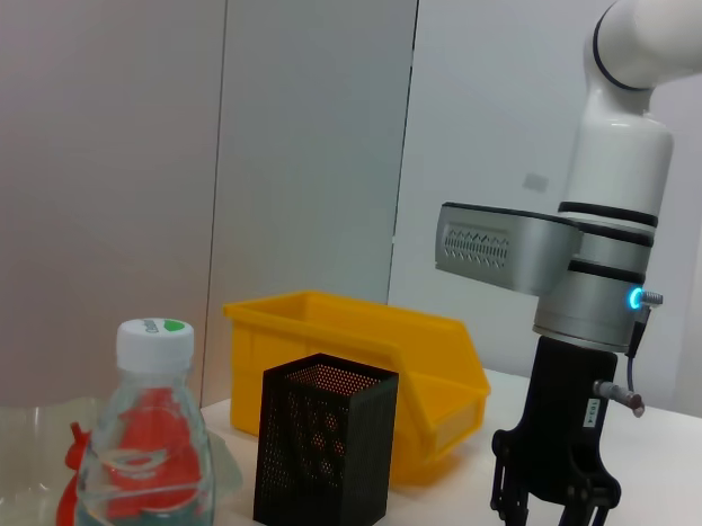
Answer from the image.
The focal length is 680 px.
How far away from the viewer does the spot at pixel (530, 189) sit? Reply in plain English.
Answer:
The distance between the lens and the spot at pixel (530, 189) is 94.1 centimetres.
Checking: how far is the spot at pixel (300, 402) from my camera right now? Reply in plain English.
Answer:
The spot at pixel (300, 402) has a depth from the camera of 45.9 centimetres.
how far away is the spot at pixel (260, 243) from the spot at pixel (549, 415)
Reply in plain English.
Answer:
The spot at pixel (549, 415) and the spot at pixel (260, 243) sit about 41.7 centimetres from each other.
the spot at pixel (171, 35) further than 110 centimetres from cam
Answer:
no
